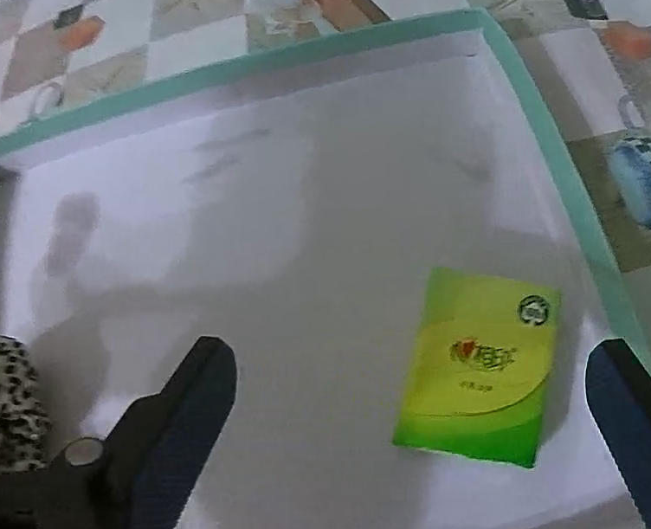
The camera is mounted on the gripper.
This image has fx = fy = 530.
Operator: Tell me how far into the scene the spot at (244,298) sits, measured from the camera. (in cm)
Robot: 21.2
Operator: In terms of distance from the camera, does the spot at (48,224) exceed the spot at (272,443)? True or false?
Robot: True.
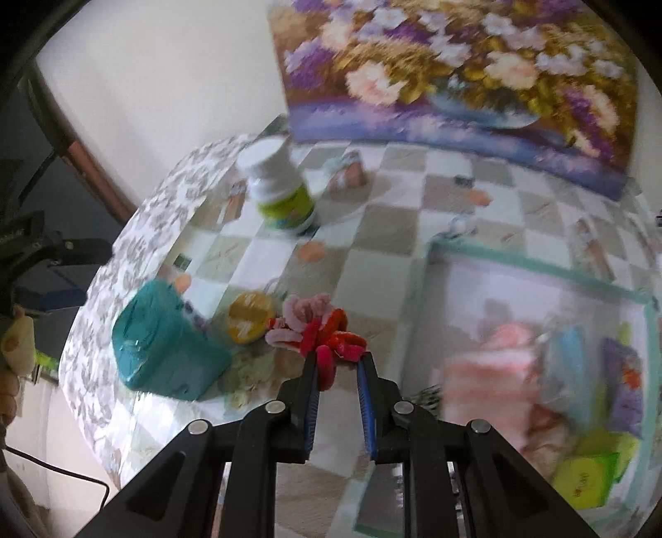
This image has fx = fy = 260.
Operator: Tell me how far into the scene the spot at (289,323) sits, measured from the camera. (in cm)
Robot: 13.3
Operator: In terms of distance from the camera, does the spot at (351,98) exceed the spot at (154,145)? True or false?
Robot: False.
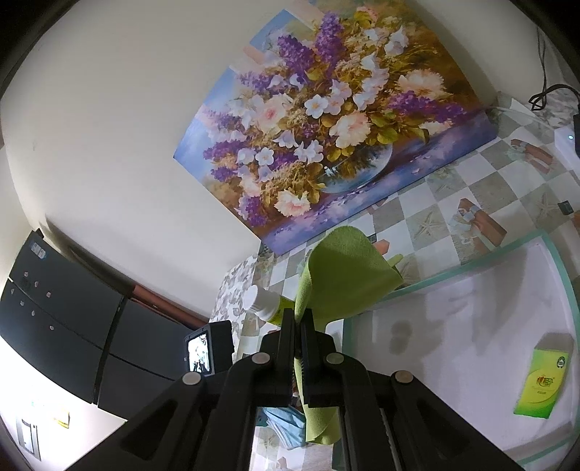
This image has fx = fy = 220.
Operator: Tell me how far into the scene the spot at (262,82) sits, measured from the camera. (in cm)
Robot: 30.2
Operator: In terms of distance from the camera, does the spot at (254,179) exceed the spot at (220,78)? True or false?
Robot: True.
